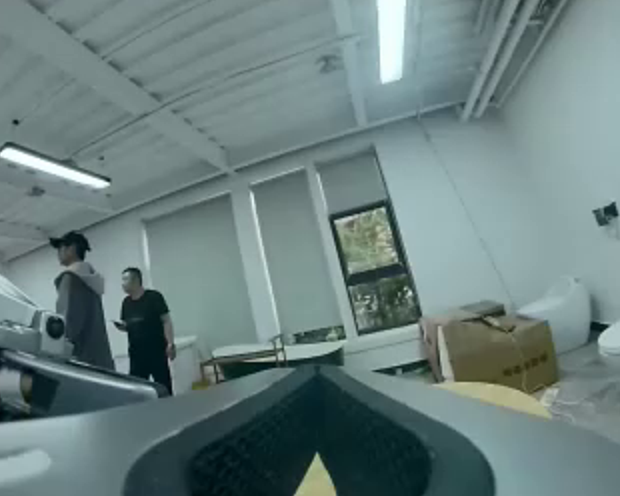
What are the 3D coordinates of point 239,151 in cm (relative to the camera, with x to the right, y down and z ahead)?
(-85.0, -114.3, 342.8)

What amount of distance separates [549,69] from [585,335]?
2.244 meters

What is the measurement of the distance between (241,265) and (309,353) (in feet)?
4.705

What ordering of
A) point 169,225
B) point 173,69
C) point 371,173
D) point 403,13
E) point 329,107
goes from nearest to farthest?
point 403,13 < point 173,69 < point 329,107 < point 371,173 < point 169,225

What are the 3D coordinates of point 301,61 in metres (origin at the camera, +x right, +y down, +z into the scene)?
(-0.081, -1.513, 2.186)

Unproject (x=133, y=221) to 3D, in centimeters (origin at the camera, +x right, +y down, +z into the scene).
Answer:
(-251.5, -35.0, 395.9)

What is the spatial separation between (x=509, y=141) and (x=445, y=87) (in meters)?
0.945

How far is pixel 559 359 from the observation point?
198.2cm

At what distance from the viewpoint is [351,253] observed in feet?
11.368

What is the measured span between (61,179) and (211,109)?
2.178m

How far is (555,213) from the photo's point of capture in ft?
7.960

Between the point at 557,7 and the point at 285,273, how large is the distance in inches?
140.35

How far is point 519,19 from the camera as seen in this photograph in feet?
5.022

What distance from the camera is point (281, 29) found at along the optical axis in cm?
181.1

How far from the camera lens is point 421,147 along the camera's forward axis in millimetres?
3171

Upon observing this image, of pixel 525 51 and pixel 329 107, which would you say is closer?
pixel 525 51

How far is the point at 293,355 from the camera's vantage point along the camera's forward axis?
2.697 meters

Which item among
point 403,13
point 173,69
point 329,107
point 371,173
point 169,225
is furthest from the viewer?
point 169,225

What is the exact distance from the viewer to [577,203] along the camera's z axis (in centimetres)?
204.9

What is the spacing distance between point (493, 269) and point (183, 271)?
12.041 ft

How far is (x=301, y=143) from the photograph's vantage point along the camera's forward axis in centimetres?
325.3

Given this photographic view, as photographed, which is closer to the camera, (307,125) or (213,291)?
(307,125)

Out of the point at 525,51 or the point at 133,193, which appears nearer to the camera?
the point at 525,51
